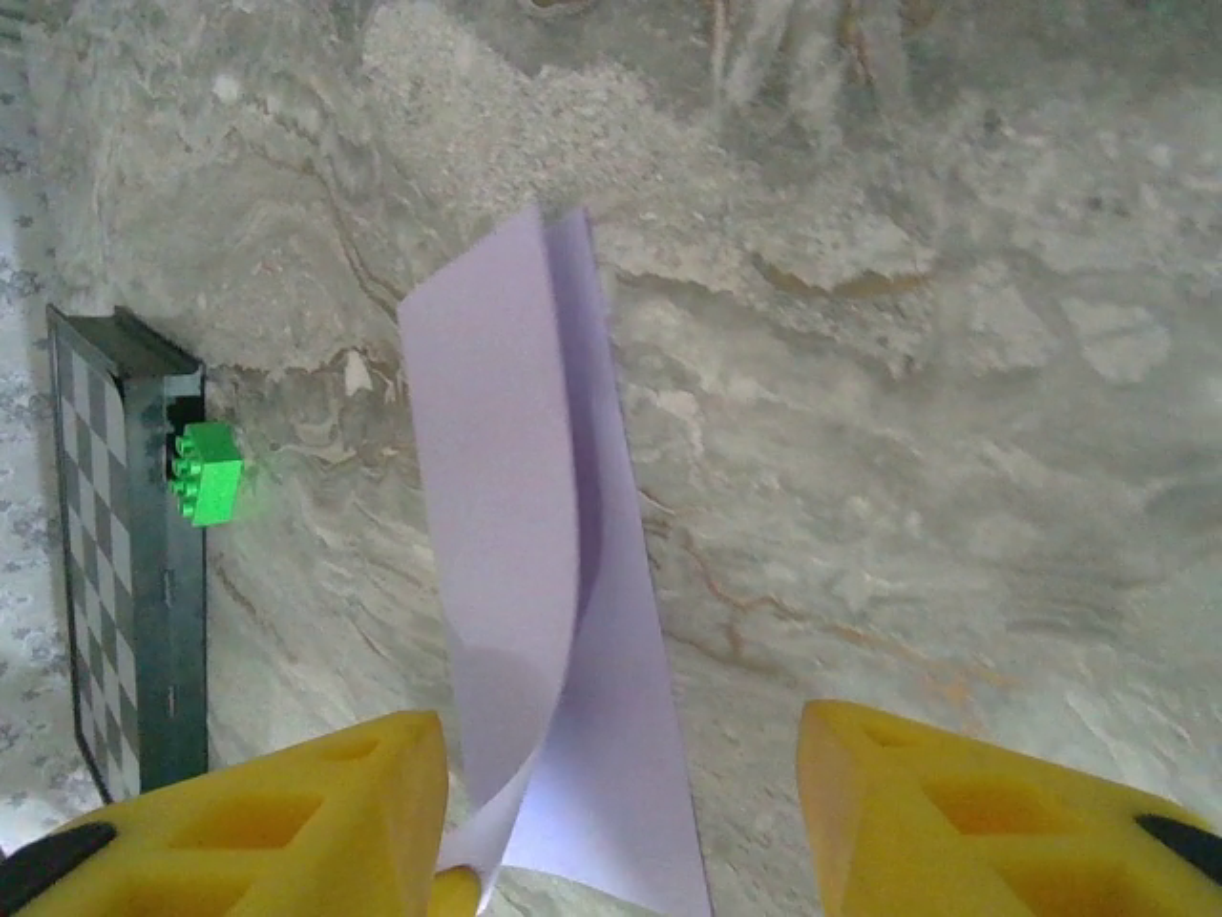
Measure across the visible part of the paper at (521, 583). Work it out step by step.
Physical size: about 20.2 cm
Edges: (463, 256), (574, 880)
Apparent size = sqrt((574 - 463)^2 + (880 - 256)^2) = 634 px
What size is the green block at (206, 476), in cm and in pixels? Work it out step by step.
Physical size: about 5.6 cm
Edges: (206, 423), (206, 524)
Apparent size = 524 - 423 = 101 px
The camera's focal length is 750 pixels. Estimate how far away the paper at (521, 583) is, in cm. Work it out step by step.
Distance from the camera = focal length * physical size / apparent size = 750 * 20.2 / 634 = 23.9 cm
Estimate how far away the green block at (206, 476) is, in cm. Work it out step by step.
Distance from the camera = focal length * physical size / apparent size = 750 * 5.6 / 101 = 41.6 cm
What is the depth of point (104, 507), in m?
0.46
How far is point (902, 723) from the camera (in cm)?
8.3
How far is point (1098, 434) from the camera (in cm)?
12.2
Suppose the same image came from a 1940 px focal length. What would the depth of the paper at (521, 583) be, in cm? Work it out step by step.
Distance from the camera = focal length * physical size / apparent size = 1940 * 20.2 / 634 = 61.8 cm
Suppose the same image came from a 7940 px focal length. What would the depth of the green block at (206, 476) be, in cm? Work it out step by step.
Distance from the camera = focal length * physical size / apparent size = 7940 * 5.6 / 101 = 440.2 cm
